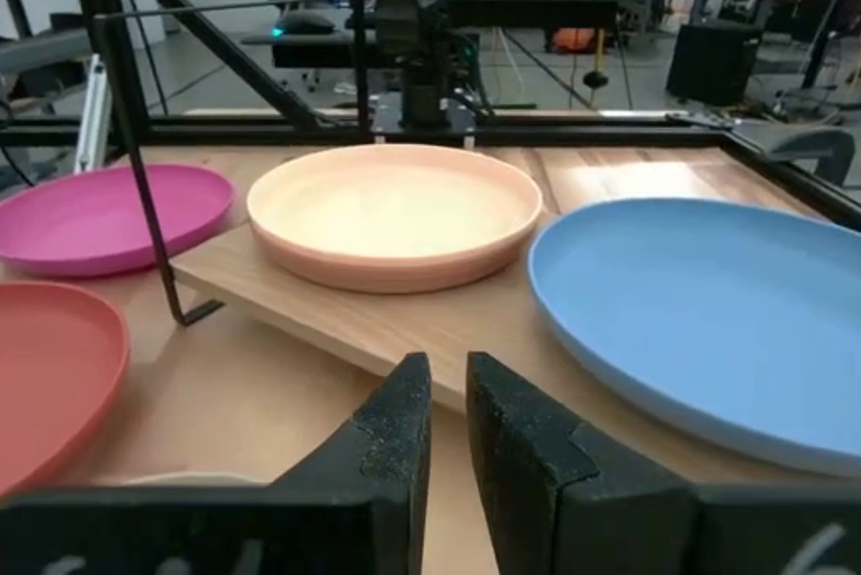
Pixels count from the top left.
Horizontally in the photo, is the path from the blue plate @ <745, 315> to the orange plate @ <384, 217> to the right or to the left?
Left.
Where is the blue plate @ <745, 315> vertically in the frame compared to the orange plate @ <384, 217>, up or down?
Down.
